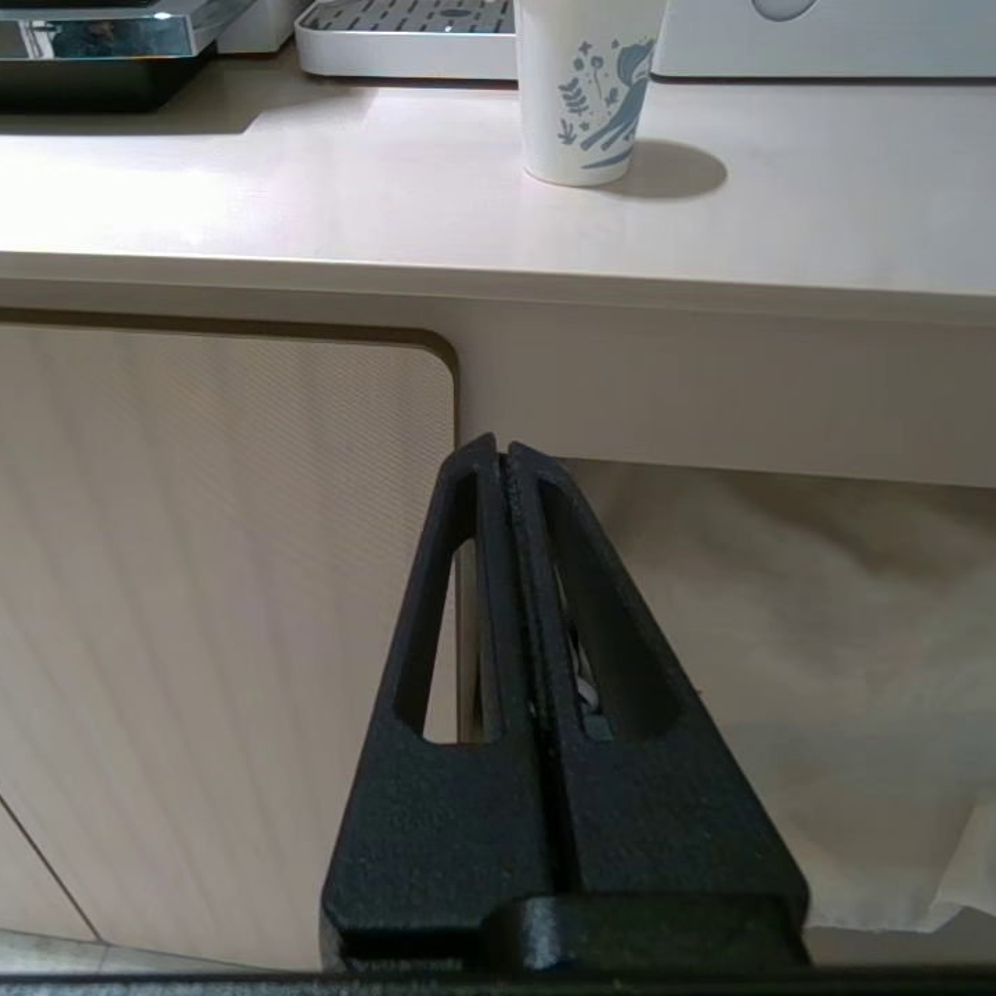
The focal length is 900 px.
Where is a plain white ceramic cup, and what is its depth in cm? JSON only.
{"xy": [592, 136], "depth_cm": 42.1}
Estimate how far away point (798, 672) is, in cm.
68.0
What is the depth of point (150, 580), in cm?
54.6
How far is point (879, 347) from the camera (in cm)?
38.2
